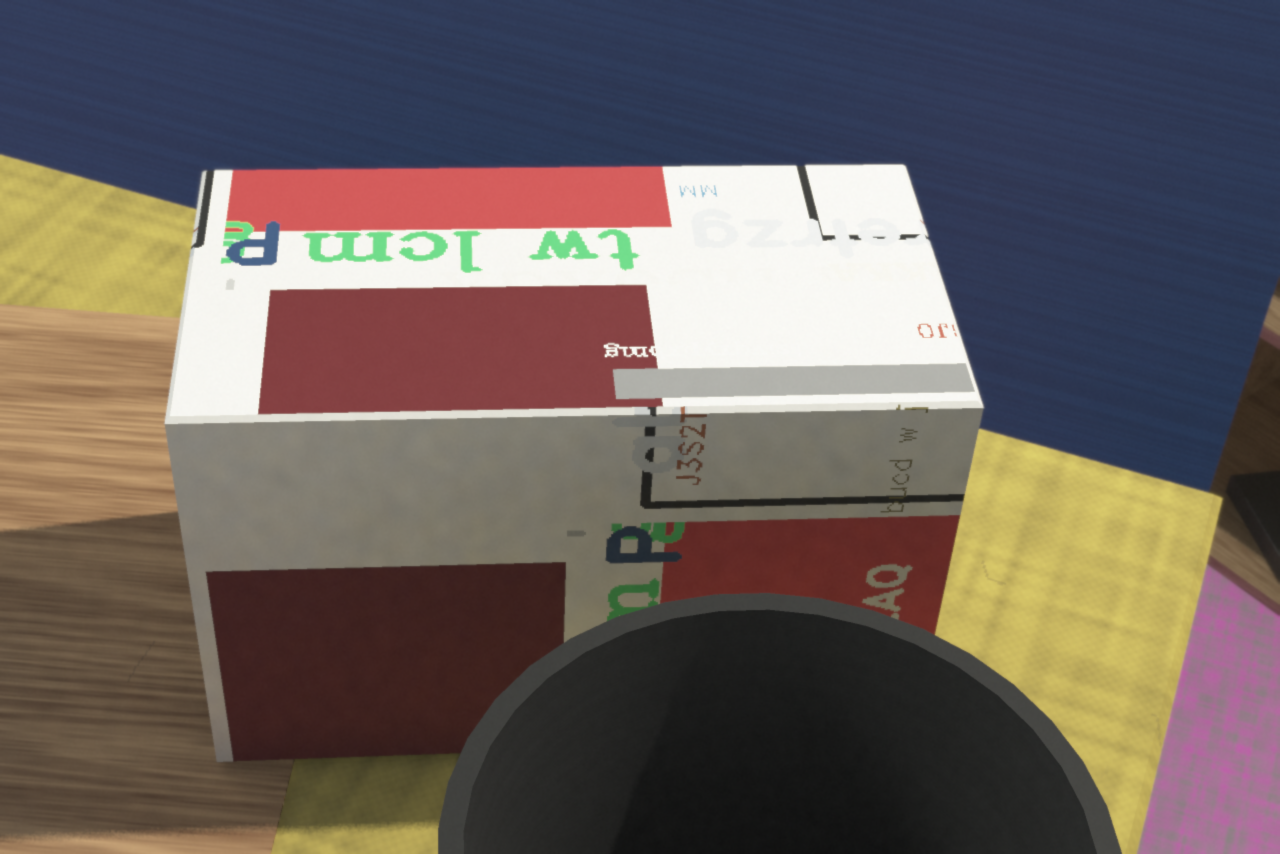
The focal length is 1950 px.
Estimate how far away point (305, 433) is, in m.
0.290
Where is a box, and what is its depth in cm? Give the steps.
Pixel: (543, 425)
Edge pixels: (171, 467), (976, 439)
Apparent size = sqrt((976 - 171)**2 + (467 - 439)**2) = 805 px
Physical size ~ 12.2 cm
Depth = focal length * physical size / apparent size = 1950 * 12.2 / 805 = 29.6 cm
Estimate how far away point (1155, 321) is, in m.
0.737
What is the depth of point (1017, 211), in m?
0.730
